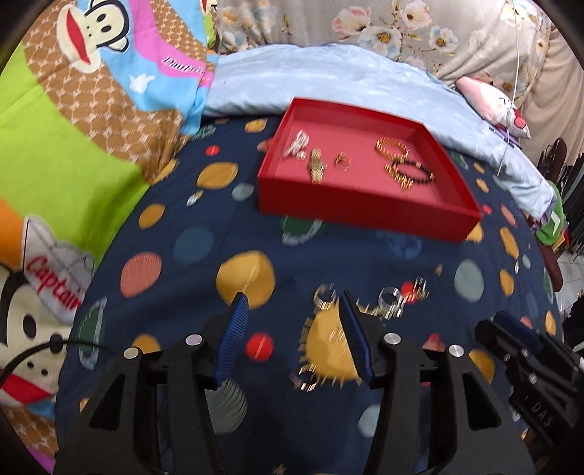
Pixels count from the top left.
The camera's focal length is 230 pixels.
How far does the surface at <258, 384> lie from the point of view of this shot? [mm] 132 mm
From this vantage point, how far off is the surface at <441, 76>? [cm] 75.0 cm
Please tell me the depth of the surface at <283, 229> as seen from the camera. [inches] 8.5 in
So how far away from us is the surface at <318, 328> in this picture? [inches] 6.3 in
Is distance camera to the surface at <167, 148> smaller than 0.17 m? Nope
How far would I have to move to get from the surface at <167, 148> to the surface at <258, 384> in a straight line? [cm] 32.4 cm
